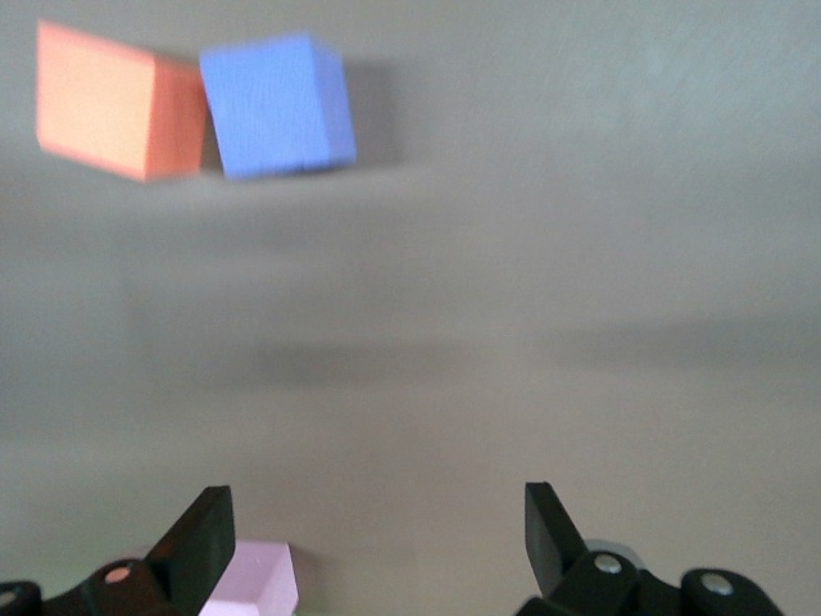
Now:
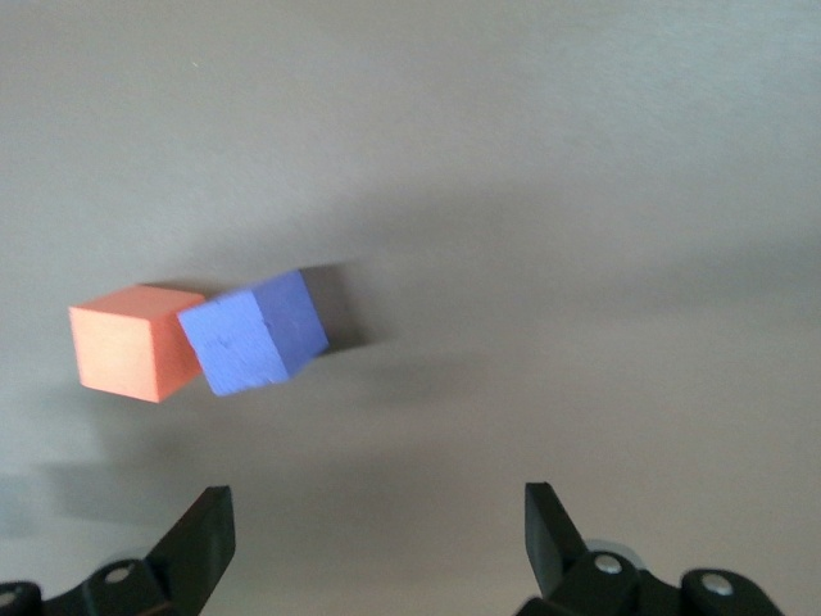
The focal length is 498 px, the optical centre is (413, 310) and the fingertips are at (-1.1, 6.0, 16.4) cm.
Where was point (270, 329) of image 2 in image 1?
[319, 90]
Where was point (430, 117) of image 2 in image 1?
out of view
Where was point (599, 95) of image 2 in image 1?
out of view
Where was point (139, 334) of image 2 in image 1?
[136, 76]
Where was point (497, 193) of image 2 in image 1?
out of view
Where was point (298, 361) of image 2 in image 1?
[337, 148]
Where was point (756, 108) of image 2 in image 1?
out of view
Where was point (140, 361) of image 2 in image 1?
[131, 115]
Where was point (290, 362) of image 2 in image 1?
[332, 142]
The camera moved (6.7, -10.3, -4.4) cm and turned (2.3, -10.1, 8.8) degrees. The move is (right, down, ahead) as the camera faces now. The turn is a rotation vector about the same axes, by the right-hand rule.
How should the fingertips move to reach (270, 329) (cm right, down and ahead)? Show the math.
Match in image 1: (319, 90)
Lens distortion: small
Without the rotation = (319, 90) rotated by (-2.3, 10.1, -8.8) degrees = (379, 128)
Parallax in y = 128 - 329 = -201 px
Pixels from centre = 128 - 310 = -182 px
Depth = (focal length · move down - pixels from centre · move ahead) / parallax = (498 · (-10.3) - (-182) · (-4.4)) / (-201) = (-5129.4 - 800.8) / (-201) = -5930.2 / (-201) = 29.5 cm
Right of the camera = (x - centre x) · depth / focal length = (270 - 413) · 29.5 / 498 = -8.5 cm
Down from the camera = (y - centre y) · depth / focal length = (329 - 310) · 29.5 / 498 = 1.1 cm
Offset = (right, down, depth) - fingertips = (-8.5, 1.1, 29.5) - (-1.1, 6.0, 16.4) = (-7.4, -4.9, 13.1) cm
Between the fingers? no
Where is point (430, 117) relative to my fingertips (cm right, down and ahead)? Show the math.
Match in image 1: out of view, so can't triangulate
Estimated depth ≈ 29.1 cm
Right of the camera = (x - centre x) · depth / focal length = (430 - 413) · 29.1 / 498 = 1.0 cm
Down from the camera = (y - centre y) · depth / focal length = (117 - 310) · 29.1 / 498 = -11.3 cm
Offset = (right, down, depth) - fingertips = (1.0, -11.3, 29.1) - (-1.1, 6.0, 16.4) = (2.1, -17.3, 12.7) cm
Between the fingers? no
